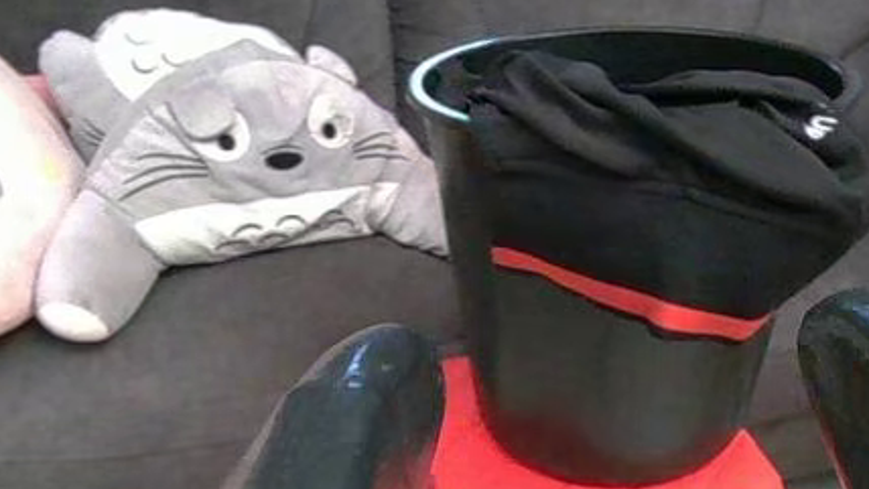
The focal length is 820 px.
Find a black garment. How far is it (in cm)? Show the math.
Location: (705, 189)
Edges: (657, 295), (677, 74)
Size in pixels = √((677 − 657)² + (295 − 74)²) = 222 px
Actual size ≈ 12.5 cm
Distance from the camera = focal length × actual size ÷ size in pixels = 820 × 12.5 ÷ 222 = 46.2 cm
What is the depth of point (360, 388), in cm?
7.7
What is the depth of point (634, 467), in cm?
60.8
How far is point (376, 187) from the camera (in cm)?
96.9
